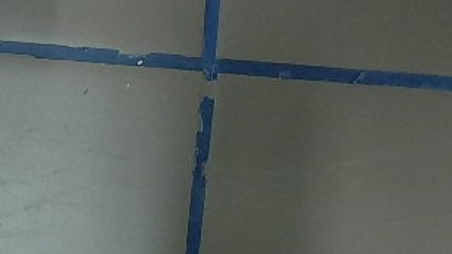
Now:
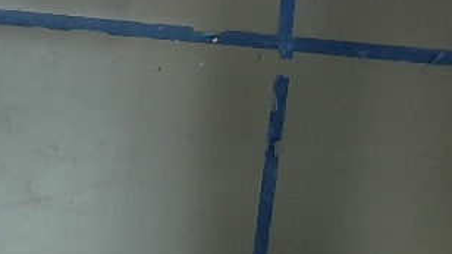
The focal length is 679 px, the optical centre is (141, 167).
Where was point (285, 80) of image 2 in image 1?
[210, 101]
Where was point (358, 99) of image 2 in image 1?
[283, 119]
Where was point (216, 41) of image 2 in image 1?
[141, 64]
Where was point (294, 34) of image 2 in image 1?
[218, 56]
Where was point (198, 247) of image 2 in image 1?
out of view
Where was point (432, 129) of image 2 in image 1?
[356, 148]
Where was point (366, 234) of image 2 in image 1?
[295, 253]
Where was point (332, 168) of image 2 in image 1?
[259, 187]
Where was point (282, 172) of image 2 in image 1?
[210, 192]
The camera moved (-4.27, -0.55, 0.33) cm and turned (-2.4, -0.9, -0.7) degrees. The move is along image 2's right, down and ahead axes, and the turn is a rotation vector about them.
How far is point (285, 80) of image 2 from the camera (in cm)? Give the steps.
Same point in image 1: (210, 101)
Lens distortion: small
Without the rotation = (210, 101) rotated by (2.4, 0.9, 0.7) degrees = (222, 73)
Disparity in x = 222 - 285 = -63 px
Pixels from centre = 222 - 141 = 81 px
Depth = (focal length * move right - pixels from centre * move ahead) / disparity = (679 * (-4.27) - 81 * 0.33) / (-63) = (-2899.33 - 26.73) / (-63) = -2926.06 / (-63) = 46.4 cm
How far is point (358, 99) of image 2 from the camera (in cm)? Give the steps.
Same point in image 1: (283, 119)
Lens distortion: small
Without the rotation = (283, 119) rotated by (2.4, 0.9, 0.7) degrees = (295, 92)
Disparity in x = 295 - 358 = -63 px
Pixels from centre = 295 - 141 = 154 px
Depth = (focal length * move right - pixels from centre * move ahead) / disparity = (679 * (-4.27) - 154 * 0.33) / (-63) = (-2899.33 - 50.82) / (-63) = -2950.15 / (-63) = 46.8 cm
